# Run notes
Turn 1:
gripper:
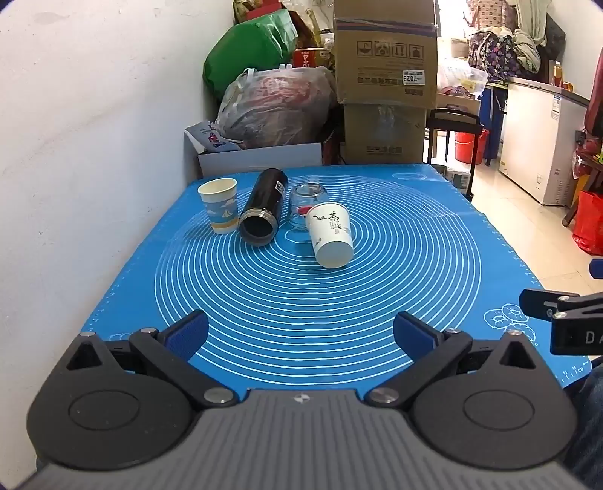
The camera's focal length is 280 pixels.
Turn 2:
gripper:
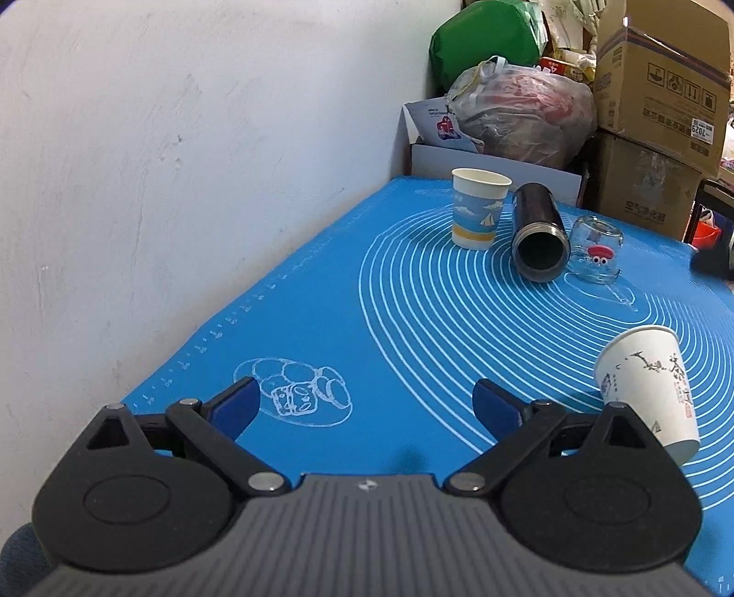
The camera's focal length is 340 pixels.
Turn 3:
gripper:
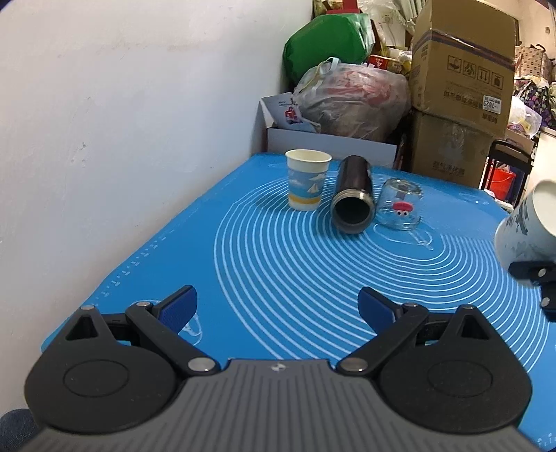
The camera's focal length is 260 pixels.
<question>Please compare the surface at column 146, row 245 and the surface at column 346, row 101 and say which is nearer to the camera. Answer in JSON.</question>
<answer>{"answer": "surface at column 146, row 245"}</answer>
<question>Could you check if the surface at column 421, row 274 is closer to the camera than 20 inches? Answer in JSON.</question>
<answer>{"answer": true}</answer>
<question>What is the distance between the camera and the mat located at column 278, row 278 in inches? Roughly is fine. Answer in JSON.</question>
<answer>{"answer_in": 11}</answer>
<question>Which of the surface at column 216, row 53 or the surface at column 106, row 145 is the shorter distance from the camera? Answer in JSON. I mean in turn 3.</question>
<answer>{"answer": "surface at column 106, row 145"}</answer>
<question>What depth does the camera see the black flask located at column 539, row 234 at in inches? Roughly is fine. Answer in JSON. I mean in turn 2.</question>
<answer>{"answer_in": 12}</answer>
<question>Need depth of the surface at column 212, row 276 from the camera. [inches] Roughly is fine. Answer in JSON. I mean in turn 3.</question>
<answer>{"answer_in": 11}</answer>
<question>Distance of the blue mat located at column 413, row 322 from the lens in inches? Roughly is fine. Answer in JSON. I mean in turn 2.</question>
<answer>{"answer_in": 11}</answer>
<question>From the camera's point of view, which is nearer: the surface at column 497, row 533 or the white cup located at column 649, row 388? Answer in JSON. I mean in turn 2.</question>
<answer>{"answer": "surface at column 497, row 533"}</answer>
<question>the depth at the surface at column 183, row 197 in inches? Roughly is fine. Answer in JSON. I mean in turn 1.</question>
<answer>{"answer_in": 27}</answer>
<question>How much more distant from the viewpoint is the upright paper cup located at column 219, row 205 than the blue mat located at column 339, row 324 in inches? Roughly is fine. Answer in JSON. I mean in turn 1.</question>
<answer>{"answer_in": 6}</answer>
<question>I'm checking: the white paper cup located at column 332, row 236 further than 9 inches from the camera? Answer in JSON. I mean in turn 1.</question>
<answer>{"answer": true}</answer>
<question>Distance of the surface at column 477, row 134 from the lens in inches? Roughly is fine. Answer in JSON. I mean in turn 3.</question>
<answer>{"answer_in": 22}</answer>
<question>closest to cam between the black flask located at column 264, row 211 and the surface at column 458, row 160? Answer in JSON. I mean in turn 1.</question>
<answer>{"answer": "black flask located at column 264, row 211"}</answer>
